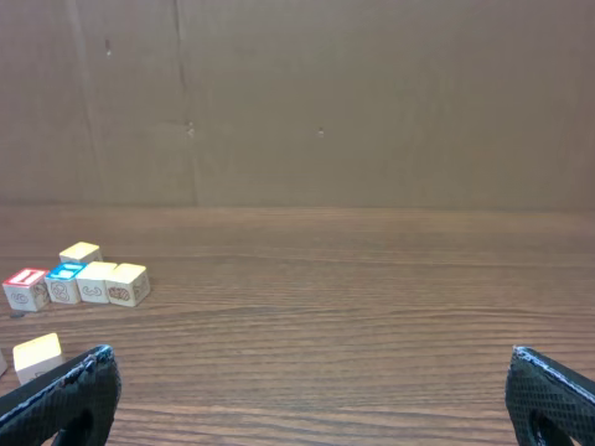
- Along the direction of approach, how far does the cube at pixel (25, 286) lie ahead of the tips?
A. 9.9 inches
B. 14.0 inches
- A.
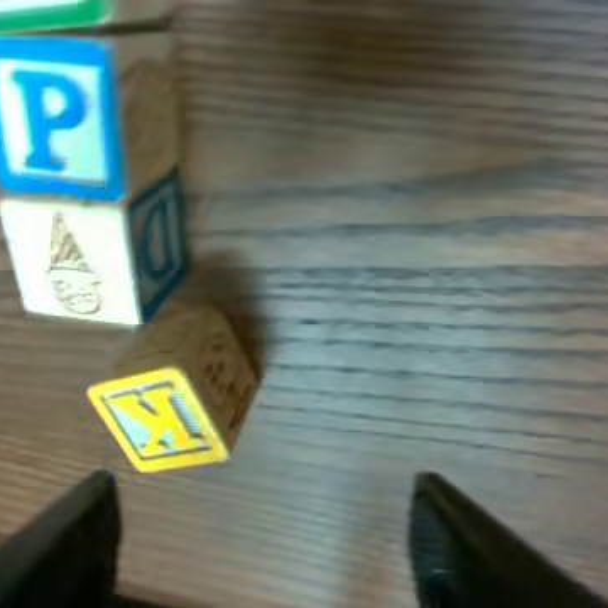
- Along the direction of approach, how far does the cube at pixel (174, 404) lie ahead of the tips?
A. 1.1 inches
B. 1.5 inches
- B.
